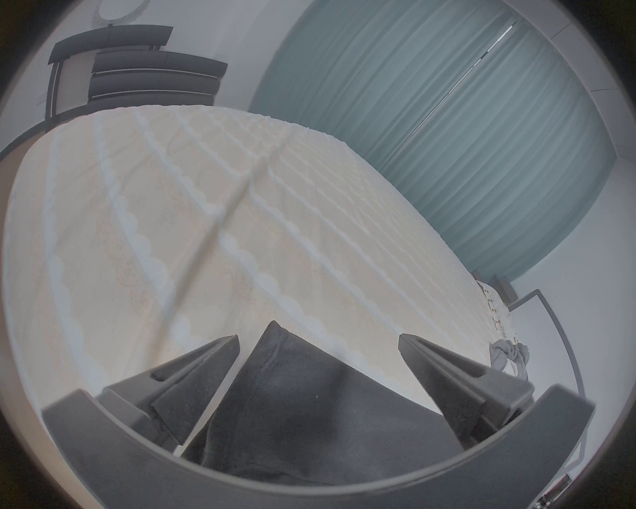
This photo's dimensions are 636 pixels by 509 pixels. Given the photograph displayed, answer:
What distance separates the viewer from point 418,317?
257 mm

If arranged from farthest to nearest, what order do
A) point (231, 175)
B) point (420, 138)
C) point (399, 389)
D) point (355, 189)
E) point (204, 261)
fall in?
point (420, 138)
point (355, 189)
point (231, 175)
point (399, 389)
point (204, 261)

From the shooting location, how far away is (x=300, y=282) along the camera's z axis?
0.17m

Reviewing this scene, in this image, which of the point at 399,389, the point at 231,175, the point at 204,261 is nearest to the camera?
the point at 204,261

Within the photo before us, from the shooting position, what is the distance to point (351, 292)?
20.4 centimetres

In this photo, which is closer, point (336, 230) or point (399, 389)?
point (399, 389)

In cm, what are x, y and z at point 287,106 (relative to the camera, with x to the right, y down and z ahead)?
(-29.7, -146.7, 136.7)

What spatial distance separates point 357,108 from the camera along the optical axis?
114.5cm

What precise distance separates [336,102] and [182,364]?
179.2 cm

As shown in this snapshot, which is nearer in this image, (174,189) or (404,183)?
(174,189)

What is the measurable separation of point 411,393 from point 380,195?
0.62m

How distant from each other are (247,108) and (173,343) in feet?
7.65

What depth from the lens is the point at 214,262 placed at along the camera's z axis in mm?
127

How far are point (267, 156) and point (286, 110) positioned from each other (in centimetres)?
168.9

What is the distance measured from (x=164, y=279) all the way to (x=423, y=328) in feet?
1.12

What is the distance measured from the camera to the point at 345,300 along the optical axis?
19.1 cm

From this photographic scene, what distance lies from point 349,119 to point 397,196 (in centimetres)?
90.3

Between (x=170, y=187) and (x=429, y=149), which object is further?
(x=429, y=149)

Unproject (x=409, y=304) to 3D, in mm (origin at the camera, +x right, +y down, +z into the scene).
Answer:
(156, 84, 264)

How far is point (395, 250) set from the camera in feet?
1.19

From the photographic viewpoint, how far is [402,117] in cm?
103.9

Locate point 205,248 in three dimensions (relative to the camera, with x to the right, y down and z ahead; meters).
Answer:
(-0.093, -0.005, 0.129)

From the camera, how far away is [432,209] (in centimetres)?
127.6
